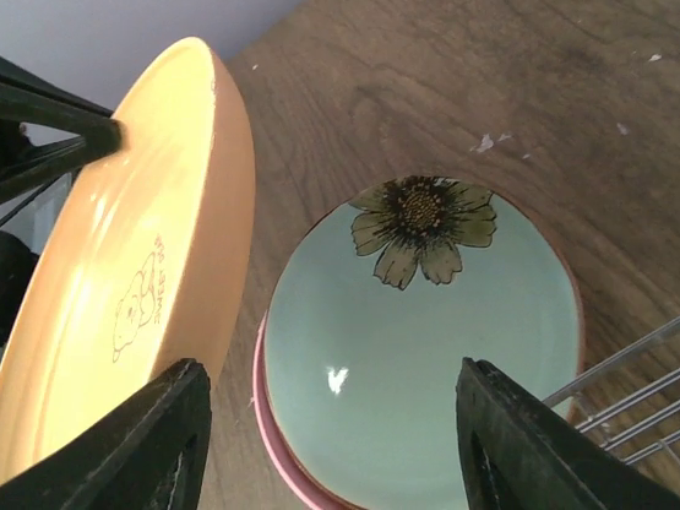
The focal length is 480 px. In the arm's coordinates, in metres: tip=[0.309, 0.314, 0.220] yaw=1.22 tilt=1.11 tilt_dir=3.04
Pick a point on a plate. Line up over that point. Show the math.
Plate: at (424, 274)
Where the gripper would land: (513, 487)
Gap right in the picture ≈ -0.026 m
Gap up in the picture ≈ 0.116 m
Picture right, in the arm's axes = (cos(yaw), sin(yaw)) = (cos(1.22), sin(1.22)) = (0.344, 0.939)
Picture up, in the arm's axes = (-sin(yaw), cos(yaw)) = (-0.939, 0.344)
Move = gap right · picture right + gap up · picture up = -0.026 · (0.344, 0.939) + 0.116 · (-0.939, 0.344) = (-0.118, 0.015) m
Goal = tip + move = (0.309, 0.314) + (-0.118, 0.015) = (0.191, 0.329) m
Length of the move = √((-0.118)² + 0.015²) = 0.119 m
Already lined up (within 0.02 m)? 0.119 ≥ 0.02, so no
